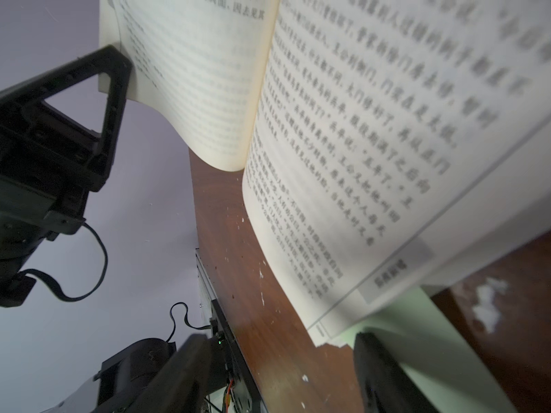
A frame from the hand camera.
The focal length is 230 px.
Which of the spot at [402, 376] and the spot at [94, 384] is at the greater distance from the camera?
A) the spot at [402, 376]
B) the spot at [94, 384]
B
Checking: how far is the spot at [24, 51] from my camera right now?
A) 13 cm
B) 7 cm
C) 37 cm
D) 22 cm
C
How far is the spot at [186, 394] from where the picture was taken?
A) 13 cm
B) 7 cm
B
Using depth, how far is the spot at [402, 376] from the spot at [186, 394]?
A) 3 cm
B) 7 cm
B
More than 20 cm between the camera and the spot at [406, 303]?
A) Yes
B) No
B
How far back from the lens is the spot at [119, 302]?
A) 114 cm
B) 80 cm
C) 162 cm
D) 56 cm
D
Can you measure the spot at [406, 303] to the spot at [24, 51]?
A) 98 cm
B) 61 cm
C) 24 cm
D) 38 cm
B
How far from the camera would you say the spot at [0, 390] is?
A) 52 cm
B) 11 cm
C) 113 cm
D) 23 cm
A
